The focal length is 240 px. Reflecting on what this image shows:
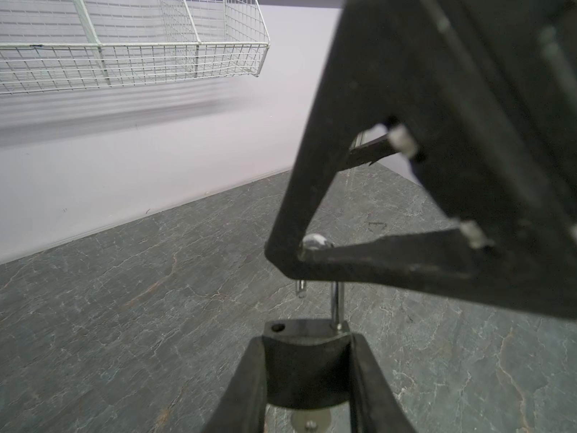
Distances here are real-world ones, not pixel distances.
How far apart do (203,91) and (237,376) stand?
0.55 metres

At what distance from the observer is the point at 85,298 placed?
393mm

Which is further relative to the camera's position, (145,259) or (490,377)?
(145,259)

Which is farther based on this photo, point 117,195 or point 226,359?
point 117,195

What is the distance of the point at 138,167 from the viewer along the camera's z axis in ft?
1.69

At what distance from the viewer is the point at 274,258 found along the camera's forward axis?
8.3 cm

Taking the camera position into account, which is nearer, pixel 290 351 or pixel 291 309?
pixel 290 351

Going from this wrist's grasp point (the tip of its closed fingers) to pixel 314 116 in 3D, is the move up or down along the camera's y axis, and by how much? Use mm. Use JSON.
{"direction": "up", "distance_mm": 69}

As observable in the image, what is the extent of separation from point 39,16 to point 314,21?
490mm

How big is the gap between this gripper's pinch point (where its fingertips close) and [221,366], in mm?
278

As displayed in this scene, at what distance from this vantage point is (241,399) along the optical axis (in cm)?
6.6

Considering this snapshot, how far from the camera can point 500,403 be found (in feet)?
0.95

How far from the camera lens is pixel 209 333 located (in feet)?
1.16

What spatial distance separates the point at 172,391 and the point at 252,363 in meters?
0.30

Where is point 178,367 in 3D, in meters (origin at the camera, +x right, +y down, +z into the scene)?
(-0.139, 0.180, 0.322)

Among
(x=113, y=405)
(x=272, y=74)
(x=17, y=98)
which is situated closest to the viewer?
(x=113, y=405)

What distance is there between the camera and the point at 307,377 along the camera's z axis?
3.35 inches

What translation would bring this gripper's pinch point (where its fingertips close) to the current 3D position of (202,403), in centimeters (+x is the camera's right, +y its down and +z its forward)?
(-10.4, 15.5, 20.0)

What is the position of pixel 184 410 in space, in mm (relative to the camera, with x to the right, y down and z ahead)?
(-118, 208, 290)

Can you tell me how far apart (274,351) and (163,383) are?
0.30 metres

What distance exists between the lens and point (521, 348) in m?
0.34

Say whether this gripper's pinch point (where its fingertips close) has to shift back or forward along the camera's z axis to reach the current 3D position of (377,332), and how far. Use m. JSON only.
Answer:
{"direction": "forward", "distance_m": 0.260}

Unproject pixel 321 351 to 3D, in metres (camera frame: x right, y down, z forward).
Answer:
(0.012, 0.044, 0.085)

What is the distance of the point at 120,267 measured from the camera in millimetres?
436

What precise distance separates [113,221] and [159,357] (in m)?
0.32

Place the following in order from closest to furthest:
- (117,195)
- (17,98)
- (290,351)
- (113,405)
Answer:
(290,351), (113,405), (17,98), (117,195)

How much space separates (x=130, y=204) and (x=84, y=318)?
236 millimetres
